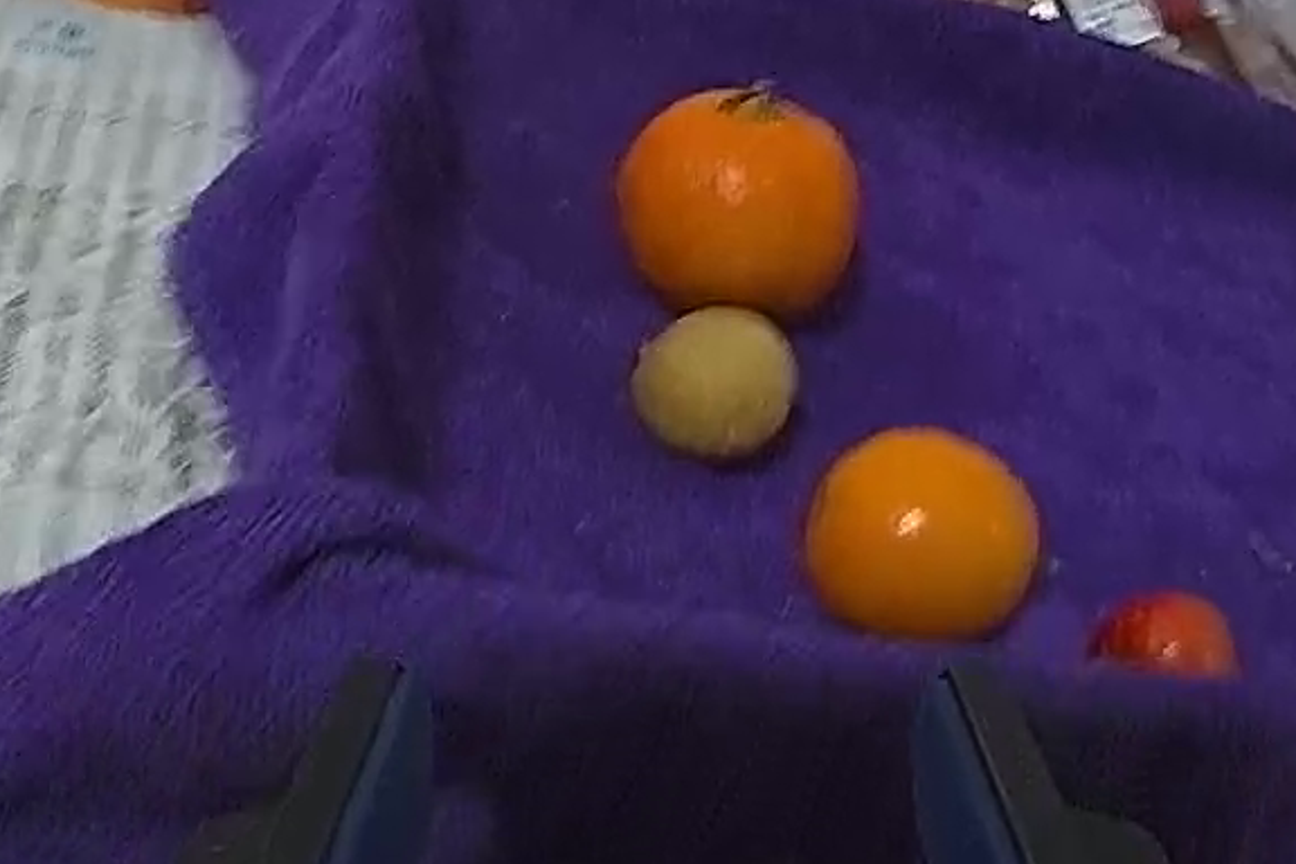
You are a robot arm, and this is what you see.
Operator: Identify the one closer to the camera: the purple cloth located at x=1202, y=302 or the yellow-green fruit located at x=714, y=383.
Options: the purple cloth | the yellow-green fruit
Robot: the yellow-green fruit
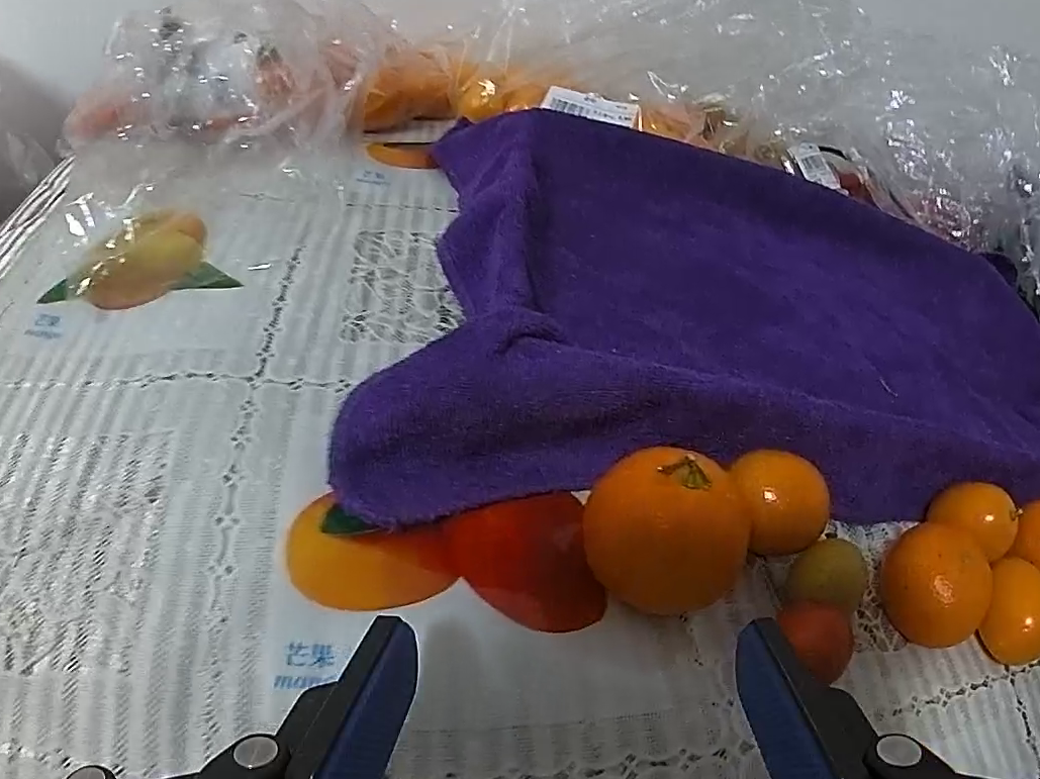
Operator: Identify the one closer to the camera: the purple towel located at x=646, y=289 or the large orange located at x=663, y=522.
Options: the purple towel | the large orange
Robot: the large orange
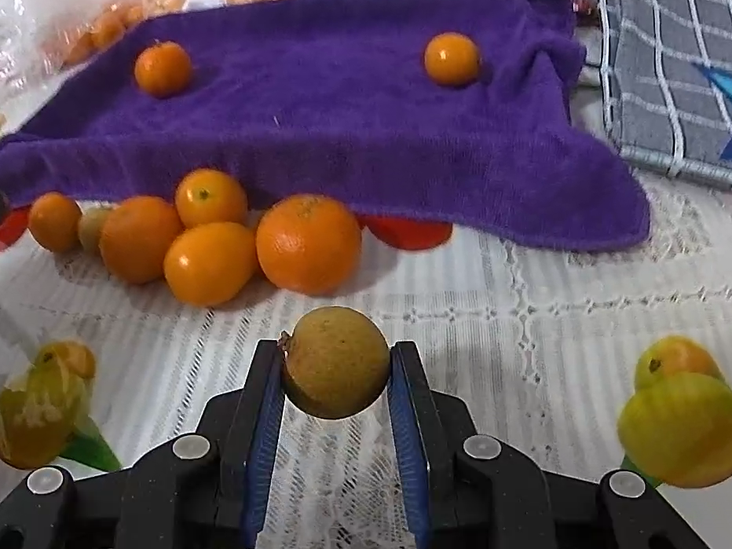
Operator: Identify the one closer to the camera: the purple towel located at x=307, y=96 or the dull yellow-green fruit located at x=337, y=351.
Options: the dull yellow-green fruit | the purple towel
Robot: the dull yellow-green fruit
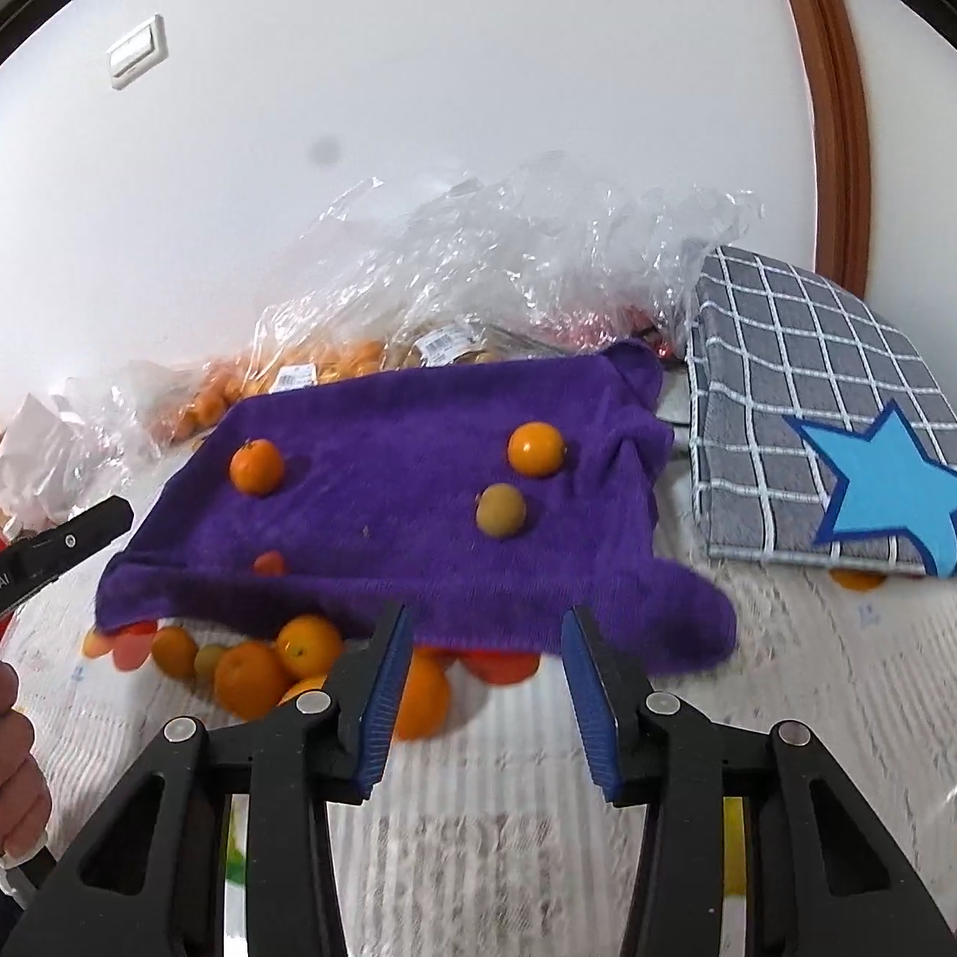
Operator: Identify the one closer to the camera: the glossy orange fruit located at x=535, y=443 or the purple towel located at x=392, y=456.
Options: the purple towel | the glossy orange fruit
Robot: the glossy orange fruit
